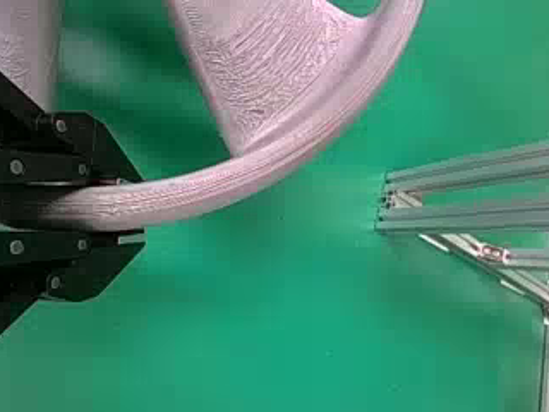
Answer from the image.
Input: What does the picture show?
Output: A black gripper holds the rim of a curved, pale pinkish-white object above a green surface, with a metal frame on the right.
Input: From this vantage point, how far off is point (138,302)? Report lengths in millimeters.
Output: 239
Input: What's the z-distance of the metal stand at (520,208) from the camera? Report lengths in millimeters.
Output: 250
Input: Is point (369,351) at less than 500 mm from the camera? Return a boolean.
Output: True
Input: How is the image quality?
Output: Low resolution and slightly blurry
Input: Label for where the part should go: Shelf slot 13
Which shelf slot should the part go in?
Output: Slot 13
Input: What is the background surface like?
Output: It is a plain, smooth green surface.
Input: Which is farther out, point (505,244) or point (83,30)?
Output: point (505,244)
